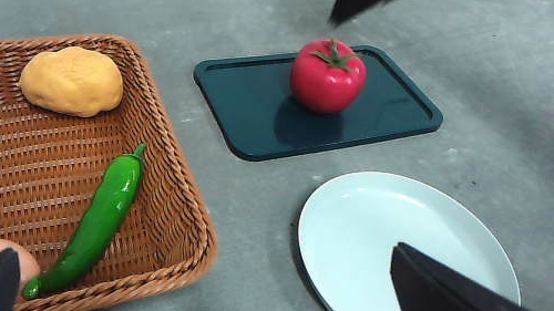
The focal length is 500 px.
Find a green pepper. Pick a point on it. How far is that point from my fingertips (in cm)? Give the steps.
Where the fingertips would meet: at (211, 259), depth ≈ 12.3 cm
Green pepper: at (114, 196), depth ≈ 40.3 cm
Forward = object depth − fingertip depth = 40.3 − 12.3 = 28.0 cm
Right of the fingertips ≈ -7.6 cm
Down from the fingertips ≈ 1.6 cm
Distance = √(forward² + right² + down²) = √(28.0² + (-7.6)² + 1.6²) = 29.1 cm
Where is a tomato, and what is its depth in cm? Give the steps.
Position in the image: (328, 74)
Opposite edges: (300, 102), (352, 50)
Span in the image = √((352 − 300)² + (102 − 50)²) = 74 px
Actual span ≈ 7.9 cm
Depth = focal length × actual span ÷ span in the image = 500 × 7.9 ÷ 74 = 53.4 cm
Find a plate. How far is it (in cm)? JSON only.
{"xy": [360, 213], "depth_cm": 47.4}
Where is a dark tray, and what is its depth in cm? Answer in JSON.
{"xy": [264, 124], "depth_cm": 54.7}
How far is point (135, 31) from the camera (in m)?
0.650
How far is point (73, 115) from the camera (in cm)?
48.7
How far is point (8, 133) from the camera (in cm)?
47.9
